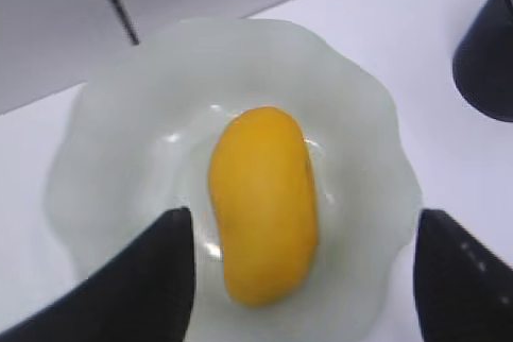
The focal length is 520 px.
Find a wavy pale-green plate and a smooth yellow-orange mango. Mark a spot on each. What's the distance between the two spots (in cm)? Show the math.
Wavy pale-green plate: pixel (110, 136), depth ≈ 32.3 cm
Smooth yellow-orange mango: pixel (262, 204), depth ≈ 30.3 cm
Offset in the image plane ≈ 10.2 cm
Depth offset = 32.3 - 30.3 = 2.0 cm
Total distance = √(offset in the image plane² + depth offset²) = √(10.2² + 2.0²) = 10.4 cm
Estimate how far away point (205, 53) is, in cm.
34.6
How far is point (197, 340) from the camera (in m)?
0.284
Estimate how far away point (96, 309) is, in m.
0.077
